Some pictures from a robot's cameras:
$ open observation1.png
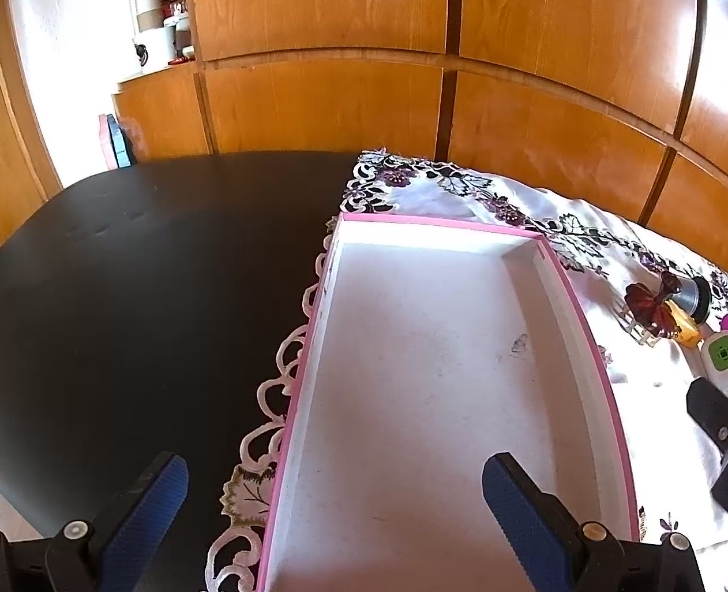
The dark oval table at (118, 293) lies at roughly 28.3 cm from the camera.
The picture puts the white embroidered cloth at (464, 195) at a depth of 40.1 cm.
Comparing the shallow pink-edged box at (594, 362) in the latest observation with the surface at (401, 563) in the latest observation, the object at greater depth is the shallow pink-edged box at (594, 362) in the latest observation.
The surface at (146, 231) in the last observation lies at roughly 36.2 cm from the camera.
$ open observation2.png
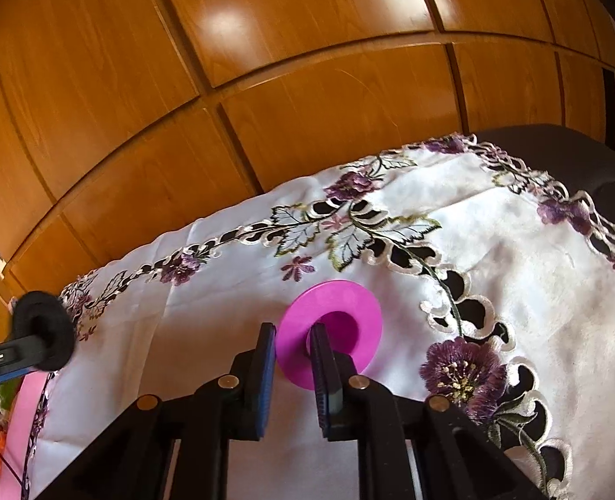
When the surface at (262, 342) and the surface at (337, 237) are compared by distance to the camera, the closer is the surface at (262, 342).
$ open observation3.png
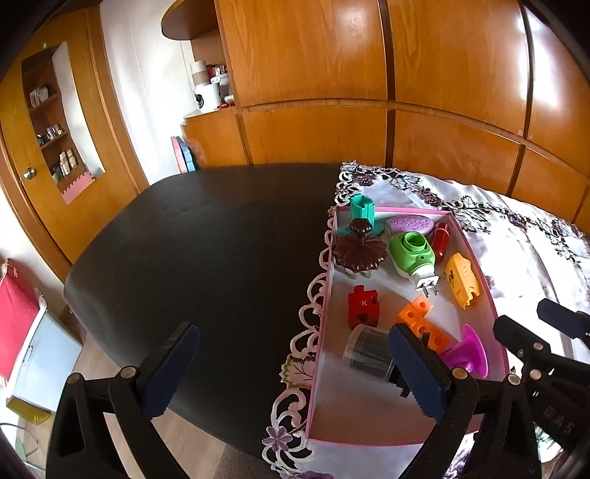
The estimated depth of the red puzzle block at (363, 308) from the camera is 21.6 cm.
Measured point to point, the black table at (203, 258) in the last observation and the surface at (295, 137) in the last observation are 39.2 cm apart.
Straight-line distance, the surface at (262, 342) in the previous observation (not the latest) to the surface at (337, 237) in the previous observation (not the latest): 14.0 cm.
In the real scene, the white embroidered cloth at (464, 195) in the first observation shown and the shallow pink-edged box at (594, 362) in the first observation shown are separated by 26.1 cm, point to point.
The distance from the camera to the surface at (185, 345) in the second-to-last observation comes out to 17.9 cm.
